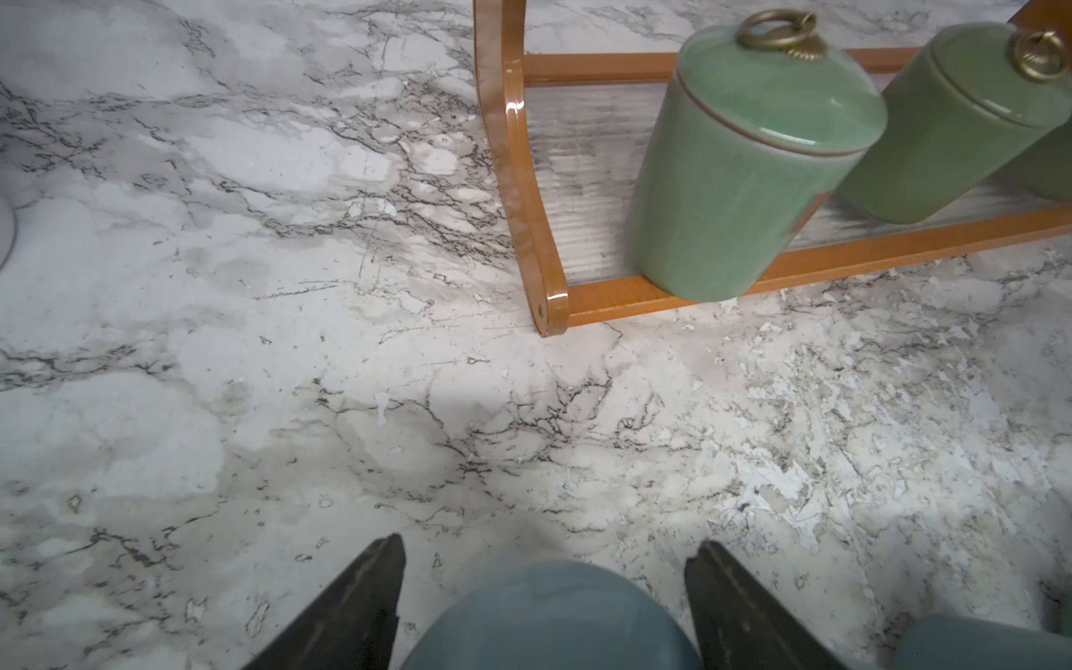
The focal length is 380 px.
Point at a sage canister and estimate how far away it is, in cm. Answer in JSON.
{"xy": [772, 115], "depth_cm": 12.2}
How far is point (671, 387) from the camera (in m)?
0.204
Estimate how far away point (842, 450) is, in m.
0.205
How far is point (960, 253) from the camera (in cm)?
24.7
